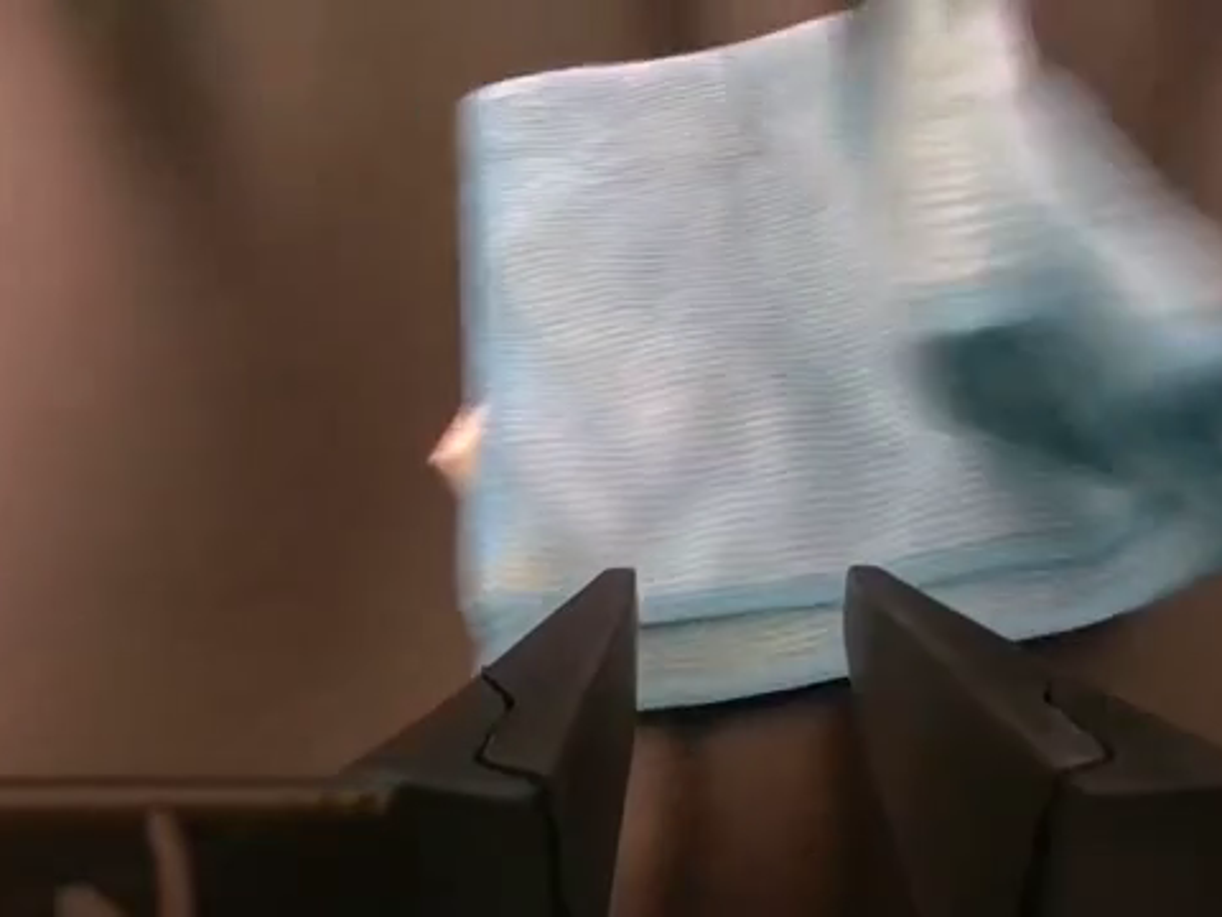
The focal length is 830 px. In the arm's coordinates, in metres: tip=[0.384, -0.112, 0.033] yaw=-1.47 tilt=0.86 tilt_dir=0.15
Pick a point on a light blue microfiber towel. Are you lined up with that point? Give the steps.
Light blue microfiber towel: pixel (871, 334)
Going straight down, the gripper lands at: (744, 674)
Gap right in the image ~ 0.026 m
Gap up in the image ~ 0.061 m
Image right, in the arm's axes = (cos(yaw), sin(yaw)) = (cos(-1.47), sin(-1.47)) = (0.101, -0.995)
Image up, in the arm's axes = (-sin(yaw), cos(yaw)) = (0.995, 0.101)
Move = gap right * image right + gap up * image up = 0.026 * (0.101, -0.995) + 0.061 * (0.995, 0.101) = (0.063, -0.020) m
Target = tip + move = (0.384, -0.112) + (0.063, -0.020) = (0.447, -0.132) m
Length of the move = sqrt(0.063**2 + (-0.020)**2) = 0.066 m
Lined up (within 0.02 m)? 0.066 >= 0.02, so no
